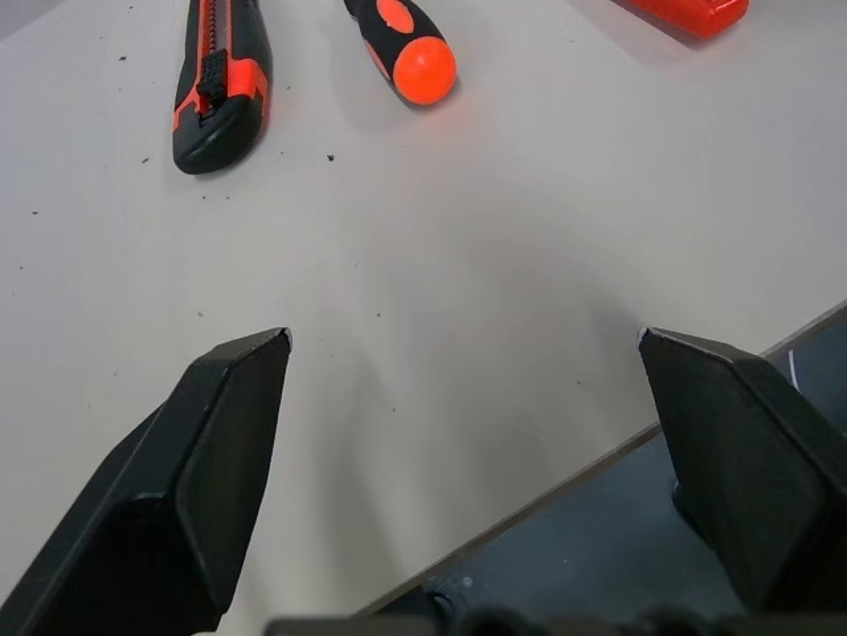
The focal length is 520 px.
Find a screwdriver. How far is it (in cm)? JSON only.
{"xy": [406, 47], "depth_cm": 16.4}
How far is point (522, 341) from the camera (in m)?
0.129
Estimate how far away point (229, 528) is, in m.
0.071
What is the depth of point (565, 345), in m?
0.125
